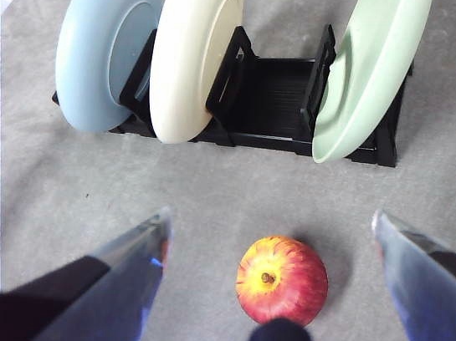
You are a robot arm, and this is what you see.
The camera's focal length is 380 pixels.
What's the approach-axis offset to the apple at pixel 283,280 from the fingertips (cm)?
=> That'd be 10.9 centimeters.
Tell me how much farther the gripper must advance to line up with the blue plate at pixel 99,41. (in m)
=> 0.251 meters more.
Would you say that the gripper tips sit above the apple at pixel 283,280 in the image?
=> Yes.
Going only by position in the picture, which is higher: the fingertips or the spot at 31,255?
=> In the picture, the fingertips appear higher than the spot at 31,255.
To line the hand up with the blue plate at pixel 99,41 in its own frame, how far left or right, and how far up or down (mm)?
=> It's 162 millimeters left and 38 millimeters up in the gripper's frame.
